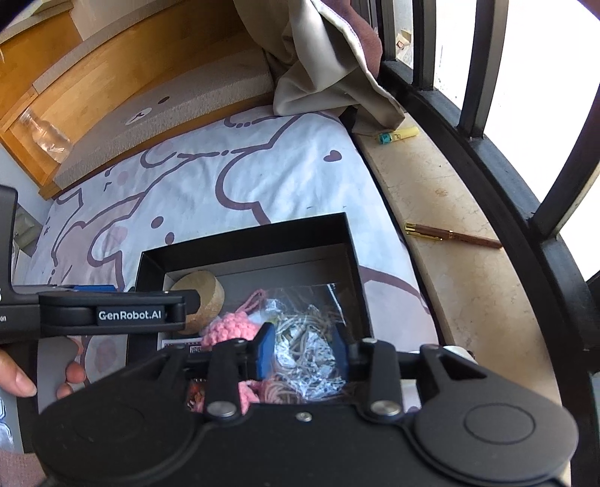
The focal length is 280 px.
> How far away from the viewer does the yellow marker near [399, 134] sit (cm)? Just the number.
42.4
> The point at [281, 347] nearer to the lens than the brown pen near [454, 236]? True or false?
true
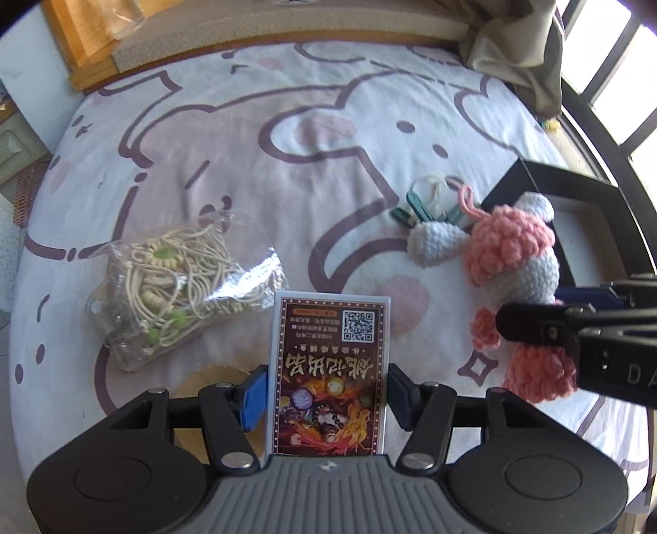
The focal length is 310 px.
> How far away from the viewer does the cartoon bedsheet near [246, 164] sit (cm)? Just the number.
24.3
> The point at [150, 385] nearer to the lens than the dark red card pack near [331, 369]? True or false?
false
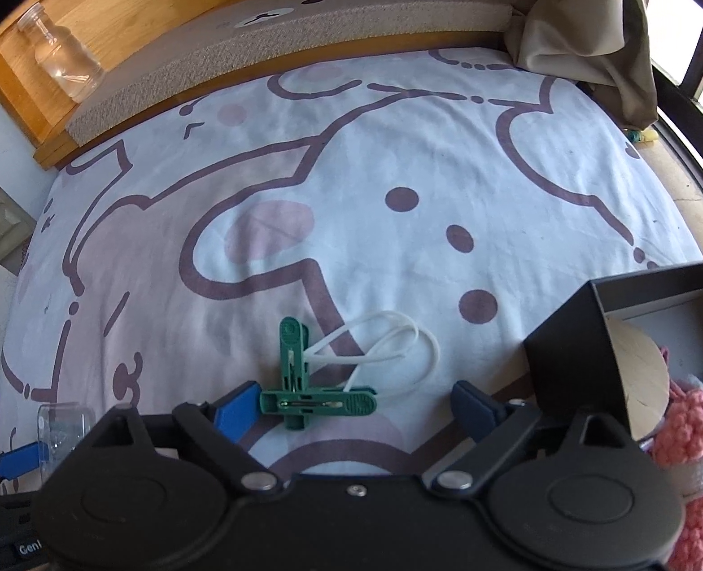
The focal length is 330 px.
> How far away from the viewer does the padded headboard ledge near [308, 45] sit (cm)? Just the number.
28.2
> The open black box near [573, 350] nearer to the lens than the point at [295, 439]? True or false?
true
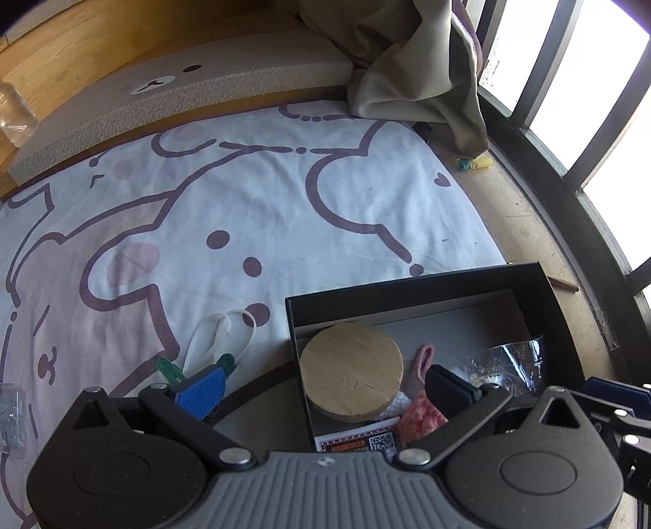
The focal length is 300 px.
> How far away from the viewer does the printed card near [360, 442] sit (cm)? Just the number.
17.4
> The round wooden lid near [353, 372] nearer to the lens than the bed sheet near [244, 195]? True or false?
true
